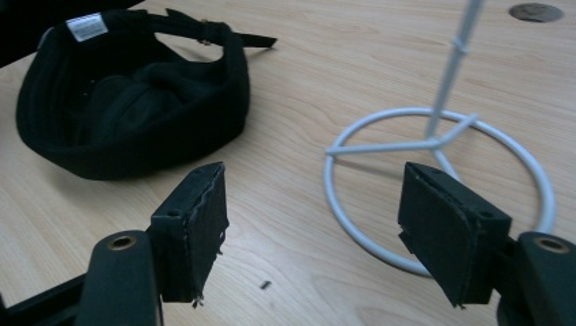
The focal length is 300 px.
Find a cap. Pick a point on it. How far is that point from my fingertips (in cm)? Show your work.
Where the fingertips would meet: pixel (310, 185), depth ≈ 11.2 cm
Cap: pixel (129, 95), depth ≈ 24.3 cm
Ahead = object depth − fingertip depth = 24.3 − 11.2 = 13.1 cm
Right of the fingertips ≈ -13.9 cm
Down from the fingertips ≈ -6.5 cm
Total distance = √(ahead² + right² + down²) = √(13.1² + (-13.9)² + (-6.5)²) = 20.2 cm
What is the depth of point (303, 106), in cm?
26.0
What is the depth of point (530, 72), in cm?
25.1
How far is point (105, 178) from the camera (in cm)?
22.0
